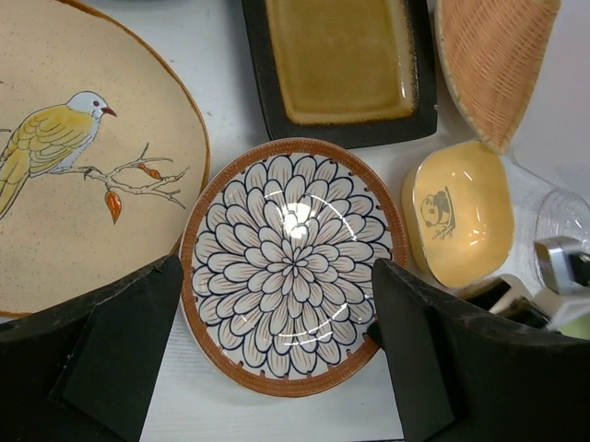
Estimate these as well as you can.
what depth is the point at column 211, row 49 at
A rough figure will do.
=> I'd say 0.29 metres.
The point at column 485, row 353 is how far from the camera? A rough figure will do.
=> Its depth is about 0.06 metres.
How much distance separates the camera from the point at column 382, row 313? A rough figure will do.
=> 0.13 metres.
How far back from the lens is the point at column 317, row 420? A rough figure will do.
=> The depth is 0.33 metres.
